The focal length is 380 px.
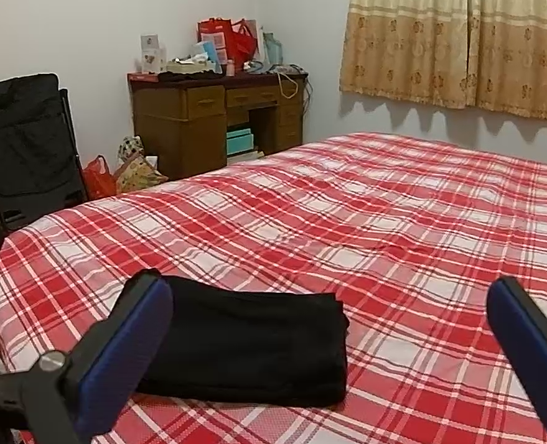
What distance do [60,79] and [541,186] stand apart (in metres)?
2.375

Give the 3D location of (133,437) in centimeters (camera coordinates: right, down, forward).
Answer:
(-14.5, 21.8, 31.9)

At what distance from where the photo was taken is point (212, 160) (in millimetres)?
2224

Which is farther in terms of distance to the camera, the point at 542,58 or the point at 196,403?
the point at 542,58

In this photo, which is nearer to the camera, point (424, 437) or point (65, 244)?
point (424, 437)

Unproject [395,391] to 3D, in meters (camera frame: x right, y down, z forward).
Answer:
(0.123, 0.186, 0.366)

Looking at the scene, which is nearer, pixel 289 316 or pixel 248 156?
pixel 289 316

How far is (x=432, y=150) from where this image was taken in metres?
1.329

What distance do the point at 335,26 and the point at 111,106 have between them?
1662mm

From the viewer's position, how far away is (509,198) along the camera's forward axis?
875mm

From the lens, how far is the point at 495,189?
92.4cm

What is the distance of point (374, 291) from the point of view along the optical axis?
0.536 meters

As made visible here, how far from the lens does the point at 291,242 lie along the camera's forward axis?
2.252ft

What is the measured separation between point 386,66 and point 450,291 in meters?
2.137

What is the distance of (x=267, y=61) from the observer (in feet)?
8.827

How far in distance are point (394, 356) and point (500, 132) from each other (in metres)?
2.115

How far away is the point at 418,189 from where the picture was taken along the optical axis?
0.931 meters
